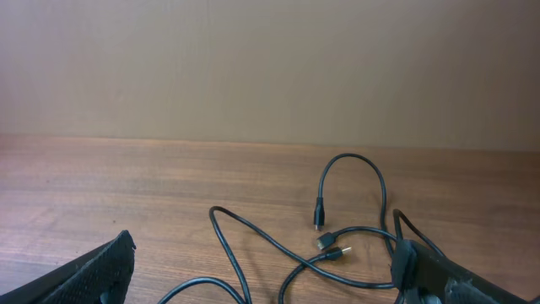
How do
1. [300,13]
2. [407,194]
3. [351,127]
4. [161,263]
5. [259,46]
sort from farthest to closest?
[351,127] > [259,46] > [300,13] > [407,194] > [161,263]

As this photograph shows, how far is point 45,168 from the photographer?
550 millimetres

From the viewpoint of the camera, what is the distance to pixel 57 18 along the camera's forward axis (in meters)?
0.584

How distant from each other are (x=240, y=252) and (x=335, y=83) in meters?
0.391

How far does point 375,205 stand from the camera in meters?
0.420

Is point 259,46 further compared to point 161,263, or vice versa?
point 259,46

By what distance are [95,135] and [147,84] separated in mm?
219

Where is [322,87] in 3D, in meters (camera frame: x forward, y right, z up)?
(0.573, 0.116, 0.134)

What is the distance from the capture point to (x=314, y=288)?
0.959ft

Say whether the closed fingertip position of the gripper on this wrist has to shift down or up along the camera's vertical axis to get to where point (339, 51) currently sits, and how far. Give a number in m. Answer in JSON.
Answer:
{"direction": "up", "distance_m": 0.232}

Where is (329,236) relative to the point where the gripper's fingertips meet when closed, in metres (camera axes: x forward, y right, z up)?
(0.257, 0.080, -0.074)

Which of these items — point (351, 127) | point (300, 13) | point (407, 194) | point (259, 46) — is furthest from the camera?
point (351, 127)

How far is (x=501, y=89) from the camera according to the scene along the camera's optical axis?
0.525 meters

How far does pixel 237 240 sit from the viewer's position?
0.359 m

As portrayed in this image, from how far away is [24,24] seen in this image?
60.0 cm

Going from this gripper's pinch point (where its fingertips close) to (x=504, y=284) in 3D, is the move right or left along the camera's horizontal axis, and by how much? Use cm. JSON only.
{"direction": "right", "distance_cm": 25.5}

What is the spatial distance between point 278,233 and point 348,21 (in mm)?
407

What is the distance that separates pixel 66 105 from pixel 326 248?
0.709 metres

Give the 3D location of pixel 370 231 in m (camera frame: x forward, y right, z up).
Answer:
(0.368, 0.140, -0.109)

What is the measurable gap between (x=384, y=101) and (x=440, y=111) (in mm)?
116

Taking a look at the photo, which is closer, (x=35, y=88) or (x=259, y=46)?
(x=259, y=46)

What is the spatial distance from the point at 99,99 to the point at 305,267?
623 mm

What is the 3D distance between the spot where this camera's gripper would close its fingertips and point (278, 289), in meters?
0.228

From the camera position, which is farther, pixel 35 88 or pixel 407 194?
pixel 35 88

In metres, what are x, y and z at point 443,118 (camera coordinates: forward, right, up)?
(0.565, 0.366, 0.068)

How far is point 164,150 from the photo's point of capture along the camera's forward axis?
61.5 cm

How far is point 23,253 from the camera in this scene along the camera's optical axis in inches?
13.50
